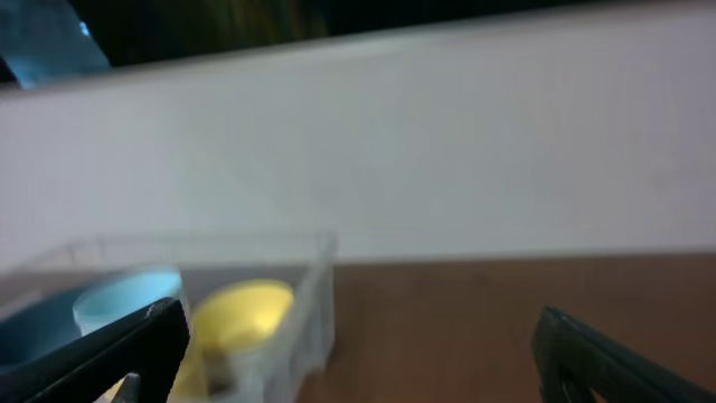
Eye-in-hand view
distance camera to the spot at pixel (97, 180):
0.686 m
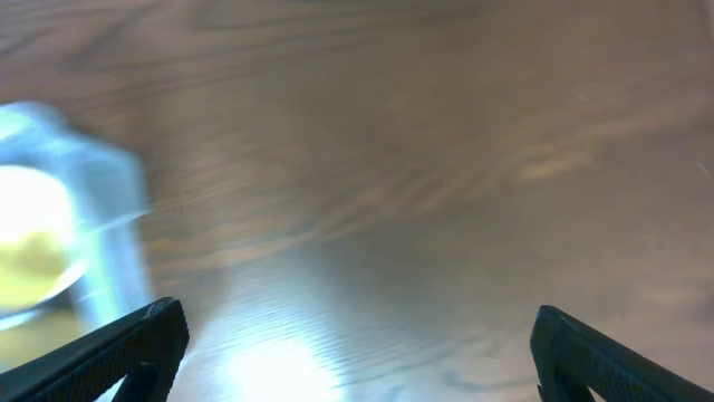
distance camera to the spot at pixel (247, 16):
0.379 m
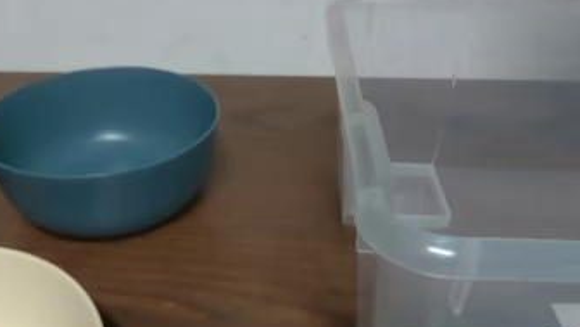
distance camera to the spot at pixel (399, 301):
0.192 m
